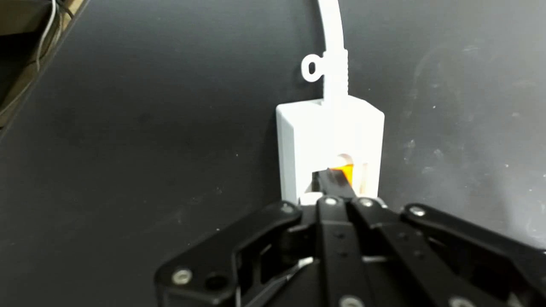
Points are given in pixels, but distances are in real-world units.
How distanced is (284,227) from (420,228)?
0.049m

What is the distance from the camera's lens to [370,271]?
0.090m

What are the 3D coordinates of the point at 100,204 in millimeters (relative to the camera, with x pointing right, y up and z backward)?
(-103, -30, -186)

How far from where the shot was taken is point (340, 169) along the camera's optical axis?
0.163 meters

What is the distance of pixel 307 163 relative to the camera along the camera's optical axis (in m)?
0.162

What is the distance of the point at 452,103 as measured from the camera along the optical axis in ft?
0.710

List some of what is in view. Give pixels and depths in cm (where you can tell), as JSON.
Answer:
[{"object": "white cord", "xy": [331, 25]}, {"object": "orange switch", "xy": [347, 171], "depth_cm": 16.9}]

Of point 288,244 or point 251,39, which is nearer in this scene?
point 288,244

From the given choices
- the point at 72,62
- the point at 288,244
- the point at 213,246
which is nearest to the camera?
the point at 213,246

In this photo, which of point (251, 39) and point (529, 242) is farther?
point (529, 242)

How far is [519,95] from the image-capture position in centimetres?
22.8

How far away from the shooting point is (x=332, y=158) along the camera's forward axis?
16.3cm

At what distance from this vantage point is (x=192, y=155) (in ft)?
0.612

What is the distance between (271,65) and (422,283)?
0.442ft

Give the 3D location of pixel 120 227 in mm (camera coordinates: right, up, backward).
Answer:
(-96, -45, -194)

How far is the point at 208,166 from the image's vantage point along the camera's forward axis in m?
0.192

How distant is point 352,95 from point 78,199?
0.573 ft

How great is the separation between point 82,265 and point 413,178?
0.236 meters
